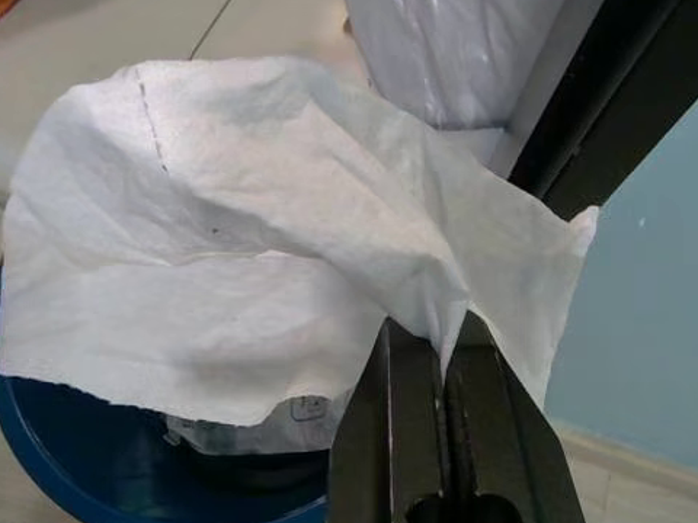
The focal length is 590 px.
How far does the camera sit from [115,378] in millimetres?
126

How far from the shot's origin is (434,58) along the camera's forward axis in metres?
0.512

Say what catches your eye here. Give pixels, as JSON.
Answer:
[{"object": "crumpled white paper tissue", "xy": [262, 244]}, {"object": "bin", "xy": [102, 490]}]

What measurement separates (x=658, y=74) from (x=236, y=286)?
14.6cm

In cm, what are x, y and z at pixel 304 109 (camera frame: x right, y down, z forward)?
(-0.8, -2.9, 11.4)

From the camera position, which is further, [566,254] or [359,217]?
[566,254]

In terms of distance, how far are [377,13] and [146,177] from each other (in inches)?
17.99

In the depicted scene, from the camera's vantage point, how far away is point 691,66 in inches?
6.79

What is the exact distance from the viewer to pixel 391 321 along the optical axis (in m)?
0.091

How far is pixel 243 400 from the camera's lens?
0.119m

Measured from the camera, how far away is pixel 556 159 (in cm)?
24.3

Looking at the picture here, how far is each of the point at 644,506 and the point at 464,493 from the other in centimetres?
69.1

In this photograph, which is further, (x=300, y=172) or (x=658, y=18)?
(x=658, y=18)

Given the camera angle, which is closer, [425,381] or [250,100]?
[425,381]

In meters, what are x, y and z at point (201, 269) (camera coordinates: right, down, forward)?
(-0.031, 0.002, 0.129)

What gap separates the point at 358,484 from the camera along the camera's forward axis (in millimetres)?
69

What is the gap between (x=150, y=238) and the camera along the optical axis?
13.3 centimetres

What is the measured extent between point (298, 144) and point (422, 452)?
0.208 ft
